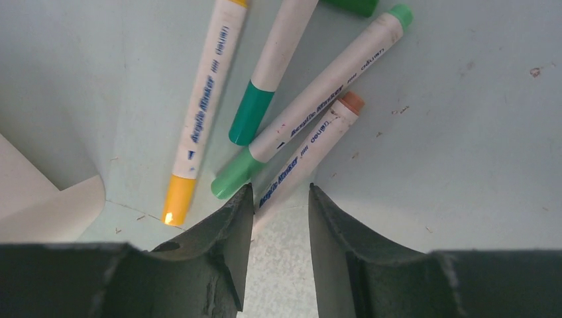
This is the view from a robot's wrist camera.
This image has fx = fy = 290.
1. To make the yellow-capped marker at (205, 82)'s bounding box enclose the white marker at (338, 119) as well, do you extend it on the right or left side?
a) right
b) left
a
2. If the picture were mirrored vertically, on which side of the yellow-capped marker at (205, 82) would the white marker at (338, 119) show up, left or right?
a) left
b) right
b
